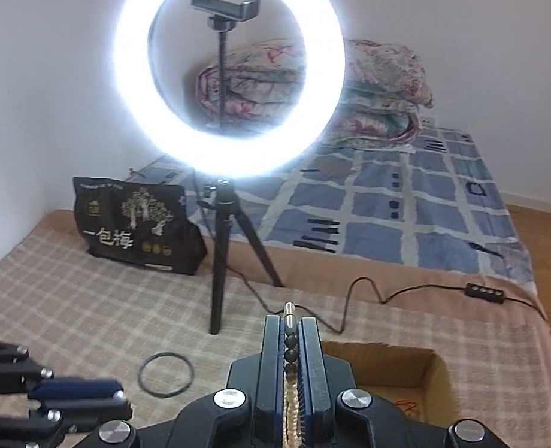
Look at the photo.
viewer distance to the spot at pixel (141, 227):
56 cm
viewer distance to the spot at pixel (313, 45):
30 cm
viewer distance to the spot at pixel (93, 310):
50 cm
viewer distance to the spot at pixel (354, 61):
99 cm
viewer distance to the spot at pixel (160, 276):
57 cm
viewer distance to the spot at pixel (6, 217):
60 cm
